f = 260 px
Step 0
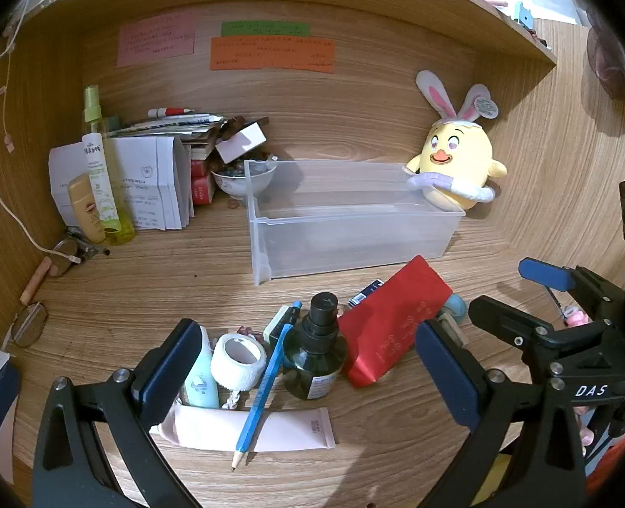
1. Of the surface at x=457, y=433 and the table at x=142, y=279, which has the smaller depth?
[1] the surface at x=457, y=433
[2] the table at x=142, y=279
1
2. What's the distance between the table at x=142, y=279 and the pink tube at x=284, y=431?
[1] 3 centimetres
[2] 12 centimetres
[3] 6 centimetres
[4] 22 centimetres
4
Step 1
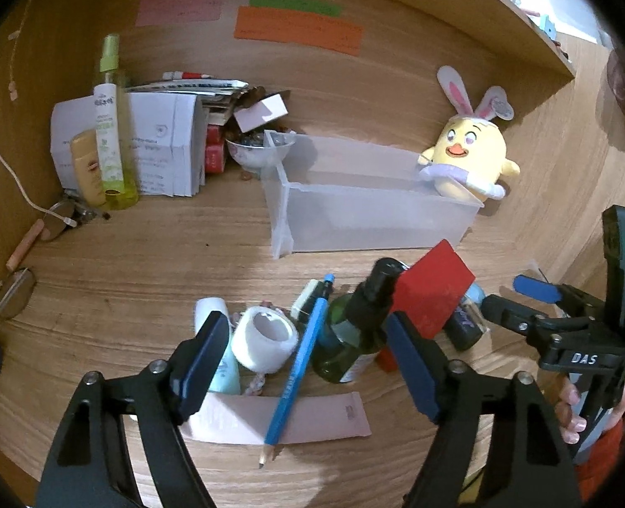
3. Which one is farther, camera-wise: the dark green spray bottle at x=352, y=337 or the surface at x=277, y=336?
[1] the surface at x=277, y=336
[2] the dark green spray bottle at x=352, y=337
1
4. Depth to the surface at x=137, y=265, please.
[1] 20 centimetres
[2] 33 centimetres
1
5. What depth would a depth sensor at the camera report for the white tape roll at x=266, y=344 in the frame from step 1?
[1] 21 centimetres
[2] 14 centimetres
2
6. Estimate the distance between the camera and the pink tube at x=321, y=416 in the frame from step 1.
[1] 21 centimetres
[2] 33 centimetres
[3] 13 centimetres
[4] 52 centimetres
3
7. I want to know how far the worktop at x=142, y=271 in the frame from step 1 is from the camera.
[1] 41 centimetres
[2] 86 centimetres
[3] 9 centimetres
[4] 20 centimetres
4
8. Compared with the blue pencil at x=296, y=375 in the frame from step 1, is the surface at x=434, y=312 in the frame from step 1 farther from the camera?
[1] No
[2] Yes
2
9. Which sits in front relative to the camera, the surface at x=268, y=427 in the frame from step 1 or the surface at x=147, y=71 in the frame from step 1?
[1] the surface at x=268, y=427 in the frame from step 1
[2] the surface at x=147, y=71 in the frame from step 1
1
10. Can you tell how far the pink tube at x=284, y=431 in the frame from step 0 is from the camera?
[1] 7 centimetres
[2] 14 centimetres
2
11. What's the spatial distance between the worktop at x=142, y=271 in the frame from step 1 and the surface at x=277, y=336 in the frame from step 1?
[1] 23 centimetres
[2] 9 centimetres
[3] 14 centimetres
3
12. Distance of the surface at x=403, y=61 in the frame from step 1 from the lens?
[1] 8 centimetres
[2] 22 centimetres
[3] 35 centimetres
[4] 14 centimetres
3
